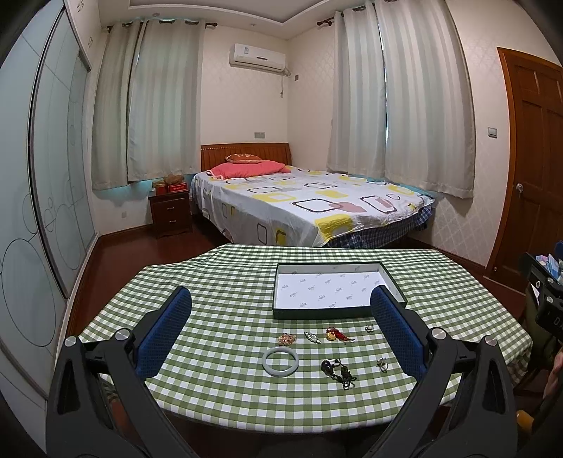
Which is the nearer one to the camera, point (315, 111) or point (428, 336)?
point (428, 336)

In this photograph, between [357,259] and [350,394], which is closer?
[350,394]

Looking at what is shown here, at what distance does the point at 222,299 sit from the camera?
1.742 feet

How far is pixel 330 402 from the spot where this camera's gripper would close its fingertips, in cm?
29.4

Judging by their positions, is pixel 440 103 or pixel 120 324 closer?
pixel 120 324

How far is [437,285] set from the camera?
536 millimetres

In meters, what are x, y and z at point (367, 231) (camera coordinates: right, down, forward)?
(0.442, 0.022, 1.073)

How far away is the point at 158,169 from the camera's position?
7.020ft

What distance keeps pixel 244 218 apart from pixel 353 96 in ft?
5.830

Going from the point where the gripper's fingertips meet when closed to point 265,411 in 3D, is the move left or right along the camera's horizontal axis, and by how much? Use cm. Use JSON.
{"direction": "left", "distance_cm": 2.7}

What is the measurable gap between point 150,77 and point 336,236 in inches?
102.21

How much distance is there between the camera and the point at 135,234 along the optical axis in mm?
2200

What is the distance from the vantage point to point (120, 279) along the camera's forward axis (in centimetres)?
135.3

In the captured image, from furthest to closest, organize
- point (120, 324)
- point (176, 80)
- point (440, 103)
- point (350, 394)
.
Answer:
1. point (176, 80)
2. point (440, 103)
3. point (120, 324)
4. point (350, 394)

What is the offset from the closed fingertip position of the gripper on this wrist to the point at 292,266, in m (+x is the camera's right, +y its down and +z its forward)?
(0.031, 0.083, 0.519)

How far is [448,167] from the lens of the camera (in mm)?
1390

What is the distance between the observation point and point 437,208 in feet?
5.249

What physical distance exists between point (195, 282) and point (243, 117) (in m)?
2.707

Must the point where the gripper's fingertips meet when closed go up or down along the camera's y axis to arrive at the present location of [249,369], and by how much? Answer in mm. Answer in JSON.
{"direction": "down", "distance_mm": 225}

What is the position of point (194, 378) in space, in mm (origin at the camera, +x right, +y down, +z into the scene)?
(-159, 273, 298)

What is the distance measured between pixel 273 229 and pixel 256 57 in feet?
8.834

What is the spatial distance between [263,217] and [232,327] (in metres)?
0.795

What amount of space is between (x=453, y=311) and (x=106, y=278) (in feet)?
7.041

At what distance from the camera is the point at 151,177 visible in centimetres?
210.0

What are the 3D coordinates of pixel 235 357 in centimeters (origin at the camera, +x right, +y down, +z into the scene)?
(-9.0, 25.1, 36.1)

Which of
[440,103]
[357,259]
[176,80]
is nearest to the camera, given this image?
[357,259]

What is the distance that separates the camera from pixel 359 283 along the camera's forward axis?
59.1 cm
